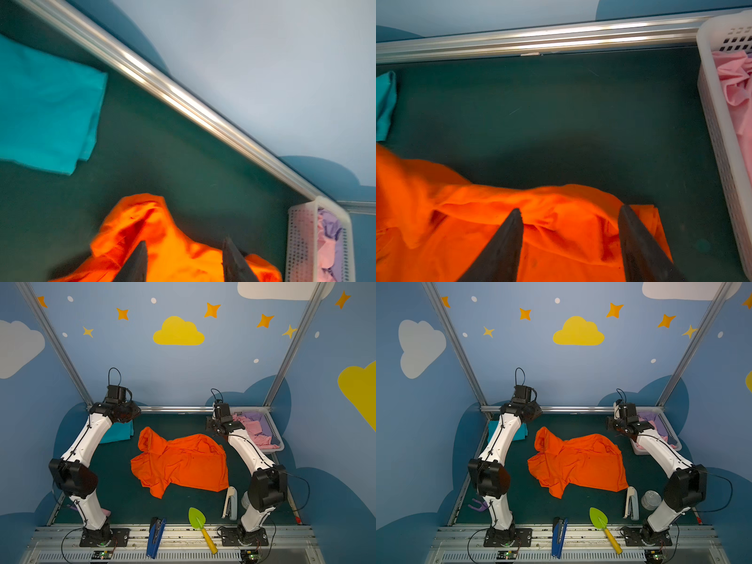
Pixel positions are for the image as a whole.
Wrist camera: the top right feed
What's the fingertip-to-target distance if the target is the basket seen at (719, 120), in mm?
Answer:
about 221 millimetres
